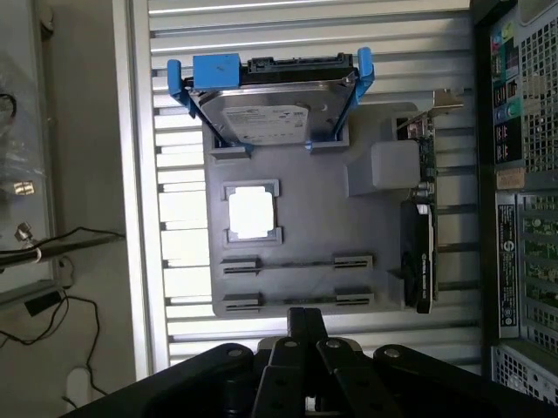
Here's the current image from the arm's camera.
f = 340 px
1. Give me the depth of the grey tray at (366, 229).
about 13.5 inches
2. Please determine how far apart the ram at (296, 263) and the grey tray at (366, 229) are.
about 3.1 inches
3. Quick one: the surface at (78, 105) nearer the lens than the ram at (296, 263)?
no
